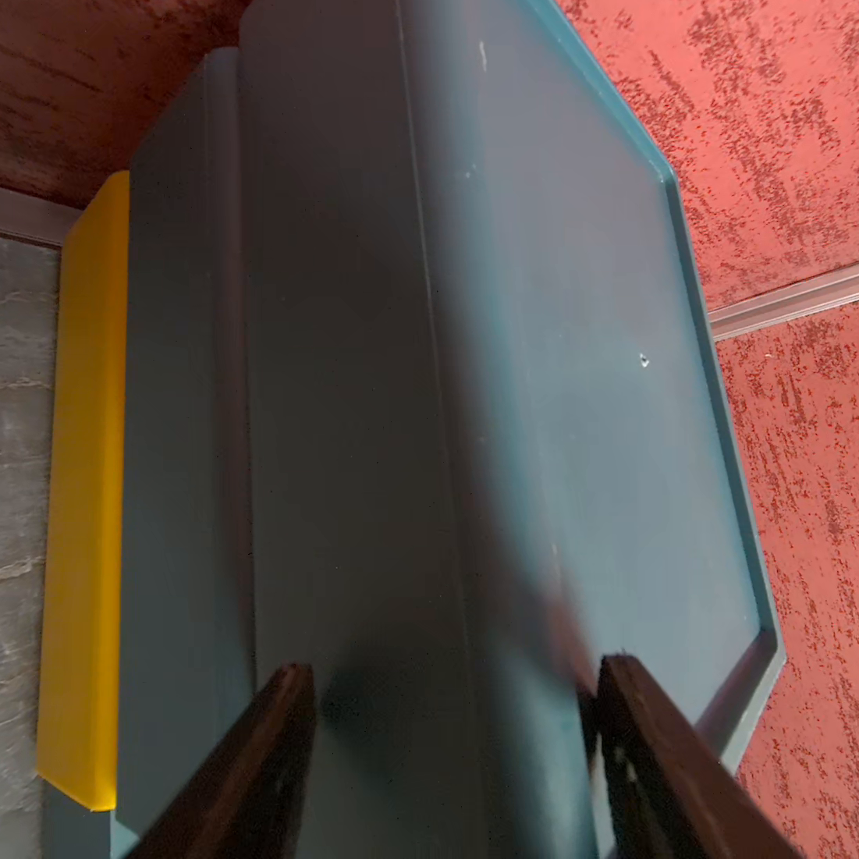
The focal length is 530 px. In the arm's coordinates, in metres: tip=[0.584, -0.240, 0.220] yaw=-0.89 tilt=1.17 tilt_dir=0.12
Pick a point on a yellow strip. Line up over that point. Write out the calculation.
Yellow strip: at (75, 717)
Spot straight below the gripper: (457, 684)
Error right in the picture: about -0.010 m
Error up in the picture: about -0.014 m
Picture right, in the arm's axes = (cos(yaw), sin(yaw)) = (cos(-0.89), sin(-0.89)) = (0.629, -0.777)
Picture up, in the arm's axes = (-sin(yaw), cos(yaw)) = (0.777, 0.629)
Move = error right * picture right + error up * picture up = -0.010 * (0.629, -0.777) + (-0.014) * (0.777, 0.629) = (-0.017, -0.001) m
Target = tip + move = (0.584, -0.240) + (-0.017, -0.001) = (0.567, -0.241) m
Length of the move = sqrt((-0.017)^2 + (-0.001)^2) = 0.017 m
Already lined up (within 0.02 m)? 0.017 < 0.02, so yes
